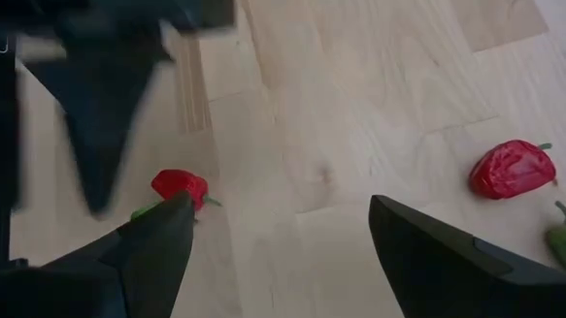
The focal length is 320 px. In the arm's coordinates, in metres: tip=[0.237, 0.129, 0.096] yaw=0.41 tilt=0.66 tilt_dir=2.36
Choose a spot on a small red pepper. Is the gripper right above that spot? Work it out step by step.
Small red pepper: pixel (515, 169)
Going straight down, the gripper lands at: (317, 216)
Error right in the image ≈ 0.108 m
Error up in the image ≈ 0.023 m
Image right, in the arm's axes = (cos(yaw), sin(yaw)) = (cos(0.41), sin(0.41)) = (0.917, 0.399)
Image up, in the arm's axes = (-sin(yaw), cos(yaw)) = (-0.399, 0.917)
Move = error right × image right + error up × image up = 0.108 × (0.917, 0.399) + 0.023 × (-0.399, 0.917) = (0.090, 0.064) m
Goal = tip + move = (0.237, 0.129) + (0.090, 0.064) = (0.327, 0.193) m
Length of the move = √(0.090² + 0.064²) = 0.110 m
Lined up (within 0.02 m)? 0.110 ≥ 0.02, so no
